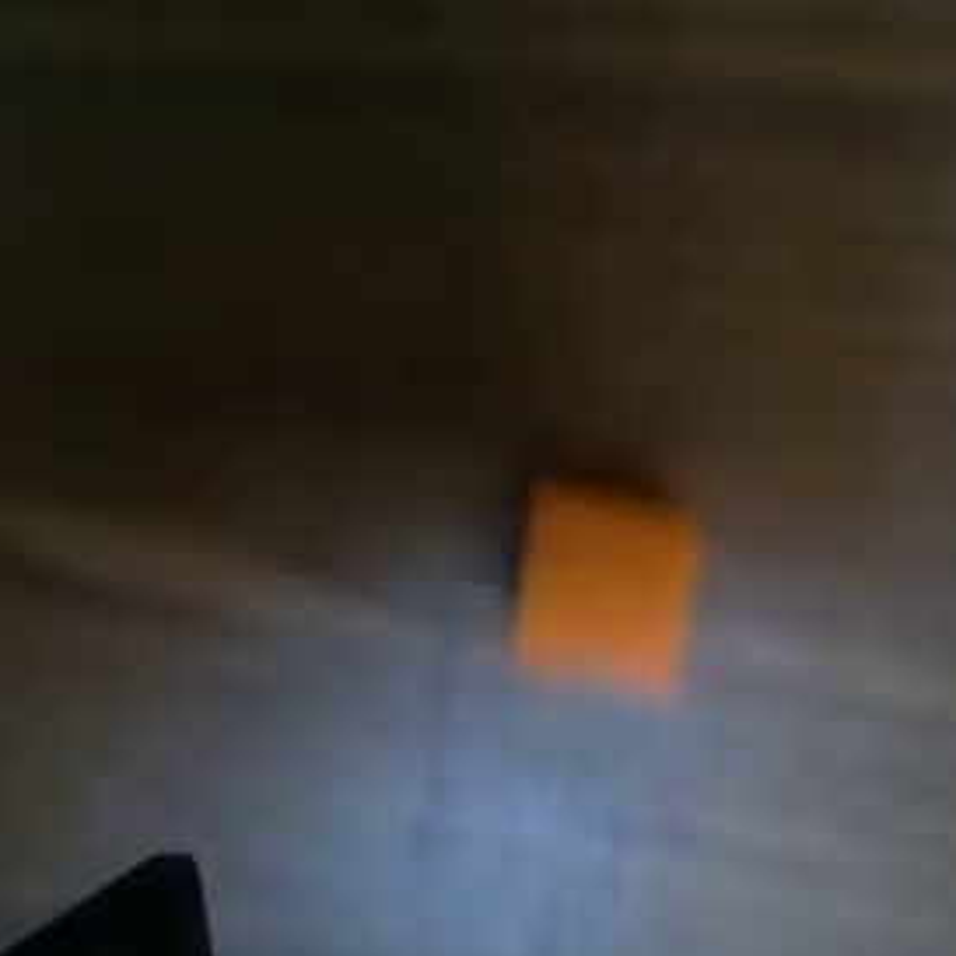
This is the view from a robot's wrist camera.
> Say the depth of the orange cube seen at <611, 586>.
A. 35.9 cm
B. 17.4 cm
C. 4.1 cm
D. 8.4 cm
B.
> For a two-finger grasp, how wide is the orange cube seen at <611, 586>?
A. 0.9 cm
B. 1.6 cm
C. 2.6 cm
C.
